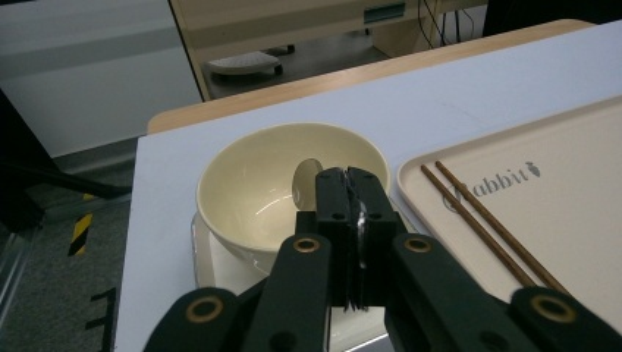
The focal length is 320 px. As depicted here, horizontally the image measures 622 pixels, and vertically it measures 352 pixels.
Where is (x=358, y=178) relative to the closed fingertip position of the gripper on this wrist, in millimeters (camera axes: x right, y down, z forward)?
(4, -6, -14)

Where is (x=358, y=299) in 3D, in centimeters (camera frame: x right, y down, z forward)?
(1.2, 3.2, 8.1)

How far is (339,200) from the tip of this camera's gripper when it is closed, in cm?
2.6

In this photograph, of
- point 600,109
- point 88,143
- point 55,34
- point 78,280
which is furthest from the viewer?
point 88,143

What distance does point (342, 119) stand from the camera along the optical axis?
366mm

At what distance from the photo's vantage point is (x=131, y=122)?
1311 millimetres

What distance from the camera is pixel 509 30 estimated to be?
1.31 meters

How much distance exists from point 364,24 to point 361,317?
1.50 m

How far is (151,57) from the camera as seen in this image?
1197 mm

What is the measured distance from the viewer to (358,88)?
0.42m

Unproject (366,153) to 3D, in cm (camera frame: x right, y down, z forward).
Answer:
(3.9, -1.5, 22.0)

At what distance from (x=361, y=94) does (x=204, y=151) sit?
20.6 centimetres

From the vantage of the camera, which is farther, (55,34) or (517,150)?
(55,34)

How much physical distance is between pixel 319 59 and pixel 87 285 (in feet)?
5.35

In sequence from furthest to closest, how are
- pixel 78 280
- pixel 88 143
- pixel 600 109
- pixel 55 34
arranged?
pixel 88 143, pixel 55 34, pixel 78 280, pixel 600 109

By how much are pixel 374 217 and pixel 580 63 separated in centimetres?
52.1

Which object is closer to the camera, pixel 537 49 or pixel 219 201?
pixel 219 201

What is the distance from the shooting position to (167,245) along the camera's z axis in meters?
0.25

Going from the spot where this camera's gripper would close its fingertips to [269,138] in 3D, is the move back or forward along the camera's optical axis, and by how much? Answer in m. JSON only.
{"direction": "forward", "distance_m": 0.130}

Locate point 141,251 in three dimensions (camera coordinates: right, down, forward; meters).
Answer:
(-0.132, 0.060, 0.247)

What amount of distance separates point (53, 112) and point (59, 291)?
2.215ft

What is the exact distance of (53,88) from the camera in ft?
3.75

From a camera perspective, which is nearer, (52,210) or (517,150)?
(517,150)

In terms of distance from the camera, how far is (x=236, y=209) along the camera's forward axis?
0.23 meters

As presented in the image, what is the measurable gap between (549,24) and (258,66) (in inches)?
55.73

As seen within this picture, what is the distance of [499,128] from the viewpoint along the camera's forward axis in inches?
13.08

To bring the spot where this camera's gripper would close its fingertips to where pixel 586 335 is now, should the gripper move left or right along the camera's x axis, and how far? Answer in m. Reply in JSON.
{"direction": "right", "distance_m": 0.032}
